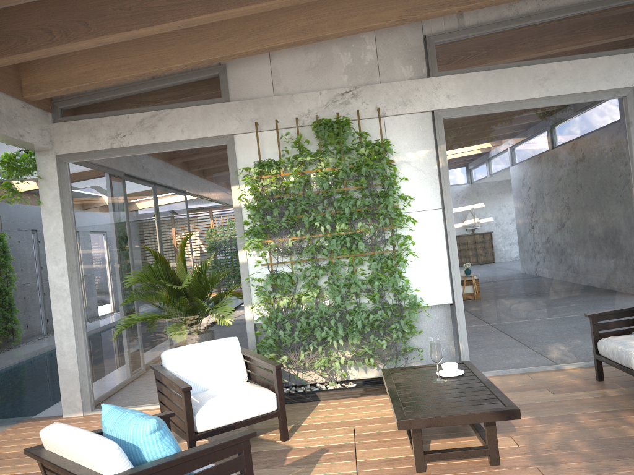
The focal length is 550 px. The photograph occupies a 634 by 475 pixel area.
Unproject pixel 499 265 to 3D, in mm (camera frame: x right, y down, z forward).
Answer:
(1795, 271, 5406)

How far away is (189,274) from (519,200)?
3.36 meters

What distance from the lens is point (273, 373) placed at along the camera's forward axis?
4.22 m

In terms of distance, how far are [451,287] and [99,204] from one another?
11.9 ft

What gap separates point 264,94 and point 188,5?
149 cm

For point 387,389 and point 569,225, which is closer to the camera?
point 387,389

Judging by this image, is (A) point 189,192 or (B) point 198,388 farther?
(A) point 189,192

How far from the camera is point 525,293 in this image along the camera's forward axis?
539 centimetres

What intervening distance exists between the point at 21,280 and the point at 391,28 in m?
10.2

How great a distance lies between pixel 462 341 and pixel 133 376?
3314 mm

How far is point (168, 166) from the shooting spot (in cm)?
556

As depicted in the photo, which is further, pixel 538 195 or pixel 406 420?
pixel 538 195

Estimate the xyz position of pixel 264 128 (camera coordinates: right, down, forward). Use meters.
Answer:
(-0.52, -1.09, 5.45)

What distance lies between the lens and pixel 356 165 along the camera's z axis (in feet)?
17.1

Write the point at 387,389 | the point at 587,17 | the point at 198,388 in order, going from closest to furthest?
the point at 387,389, the point at 198,388, the point at 587,17

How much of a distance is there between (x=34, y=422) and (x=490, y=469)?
4.46m

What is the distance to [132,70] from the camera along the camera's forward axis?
5009 millimetres

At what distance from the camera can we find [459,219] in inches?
214

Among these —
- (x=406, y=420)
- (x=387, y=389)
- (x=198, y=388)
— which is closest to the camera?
(x=406, y=420)

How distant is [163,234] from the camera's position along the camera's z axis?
5.56m

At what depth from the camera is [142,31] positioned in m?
4.17

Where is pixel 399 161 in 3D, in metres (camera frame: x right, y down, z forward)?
(0.81, -0.75, 5.43)

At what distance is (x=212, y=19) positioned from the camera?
4.18m
